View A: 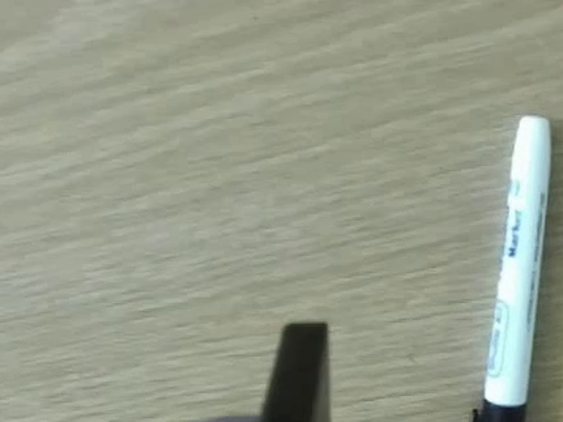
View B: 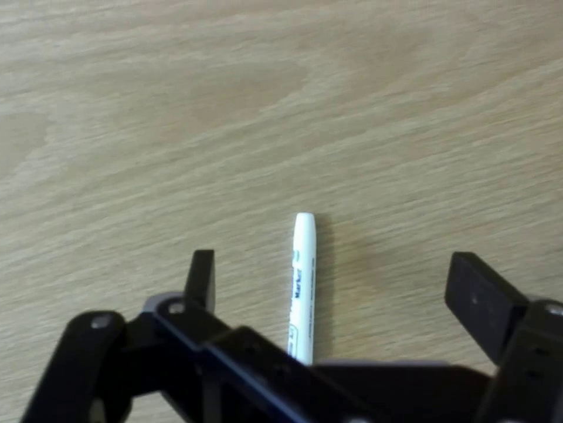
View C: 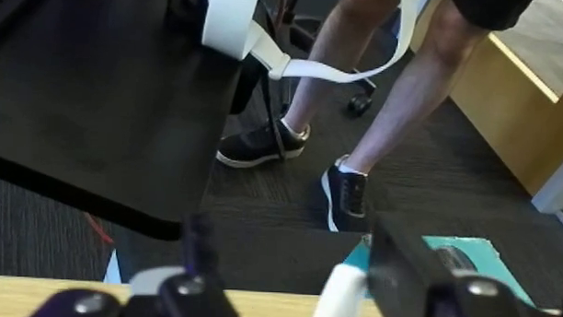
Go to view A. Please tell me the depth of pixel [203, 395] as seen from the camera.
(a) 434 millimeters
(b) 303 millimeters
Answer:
(b) 303 millimeters
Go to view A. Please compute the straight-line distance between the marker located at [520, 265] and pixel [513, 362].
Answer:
30 millimeters
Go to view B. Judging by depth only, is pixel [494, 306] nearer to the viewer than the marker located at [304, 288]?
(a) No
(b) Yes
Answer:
(b) Yes
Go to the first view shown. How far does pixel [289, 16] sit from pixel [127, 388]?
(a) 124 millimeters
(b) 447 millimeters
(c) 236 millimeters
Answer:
(a) 124 millimeters
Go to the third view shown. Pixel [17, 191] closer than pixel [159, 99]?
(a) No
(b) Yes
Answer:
(a) No
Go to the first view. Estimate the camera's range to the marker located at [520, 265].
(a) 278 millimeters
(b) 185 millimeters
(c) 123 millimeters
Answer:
(a) 278 millimeters
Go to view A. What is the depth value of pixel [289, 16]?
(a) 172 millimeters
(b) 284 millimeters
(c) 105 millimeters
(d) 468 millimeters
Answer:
(b) 284 millimeters
